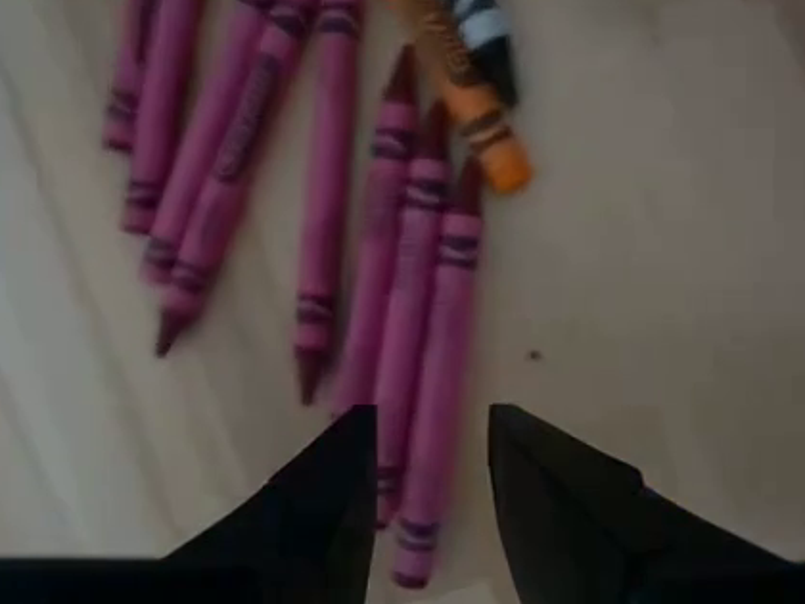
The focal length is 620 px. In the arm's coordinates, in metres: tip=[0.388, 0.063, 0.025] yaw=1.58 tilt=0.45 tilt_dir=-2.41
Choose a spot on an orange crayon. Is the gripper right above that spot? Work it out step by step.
Orange crayon: pixel (462, 91)
Spot straight below the gripper: (467, 416)
Gap right in the image ≈ 0.001 m
Gap up in the image ≈ 0.065 m
Image right, in the arm's axes = (cos(yaw), sin(yaw)) = (cos(1.58), sin(1.58)) = (-0.009, 1.000)
Image up, in the arm's axes = (-sin(yaw), cos(yaw)) = (-1.000, -0.009)
Move = gap right × image right + gap up × image up = 0.001 × (-0.009, 1.000) + 0.065 × (-1.000, -0.009) = (-0.065, 0.000) m
Target = tip + move = (0.388, 0.063) + (-0.065, 0.000) = (0.323, 0.063) m
Distance to move = √((-0.065)² + 0.000²) = 0.065 m
Lined up (within 0.02 m)? 0.065 ≥ 0.02, so no
